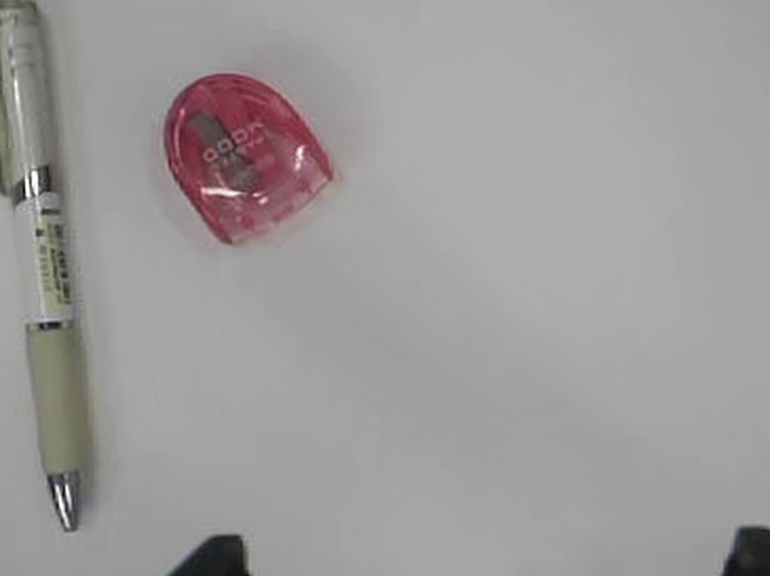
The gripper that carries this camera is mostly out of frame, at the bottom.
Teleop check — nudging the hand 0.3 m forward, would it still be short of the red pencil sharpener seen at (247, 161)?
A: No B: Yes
A: No
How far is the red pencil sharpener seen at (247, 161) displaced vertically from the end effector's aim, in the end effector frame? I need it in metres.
0.004 m up
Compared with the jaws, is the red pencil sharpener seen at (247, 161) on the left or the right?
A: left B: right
A: left
